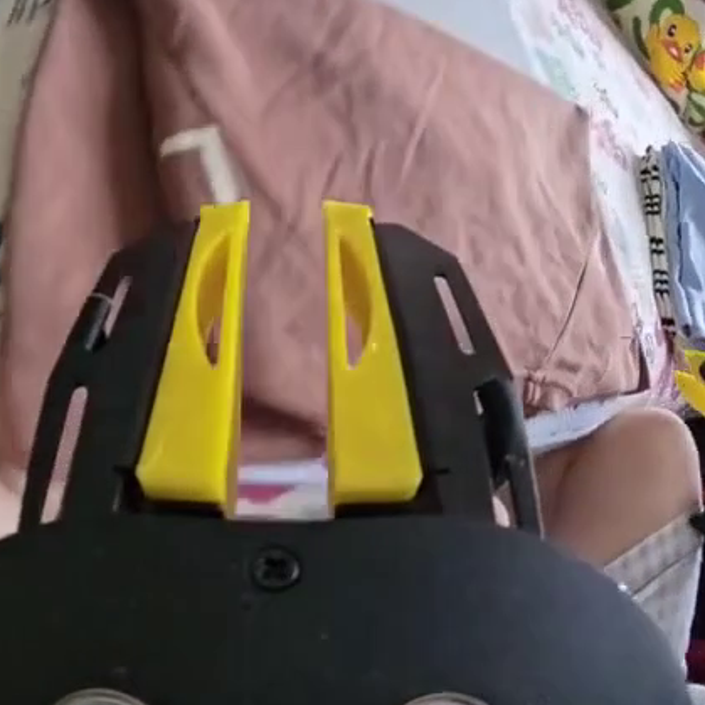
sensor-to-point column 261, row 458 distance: 26 centimeters
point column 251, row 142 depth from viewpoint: 26 centimeters
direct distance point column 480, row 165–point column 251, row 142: 20 centimeters
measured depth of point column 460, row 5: 50 centimeters
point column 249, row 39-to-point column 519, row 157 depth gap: 14 centimeters
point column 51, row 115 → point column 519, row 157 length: 39 centimeters
